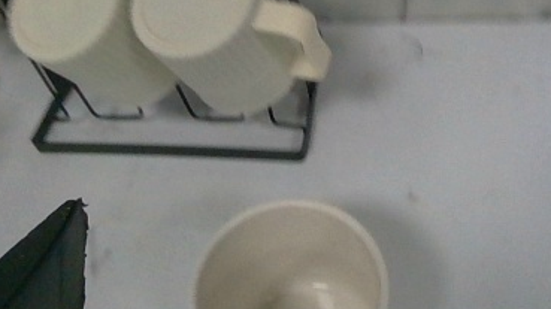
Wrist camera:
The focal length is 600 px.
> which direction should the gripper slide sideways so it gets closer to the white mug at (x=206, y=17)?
Left
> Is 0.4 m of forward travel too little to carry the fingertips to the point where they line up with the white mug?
No
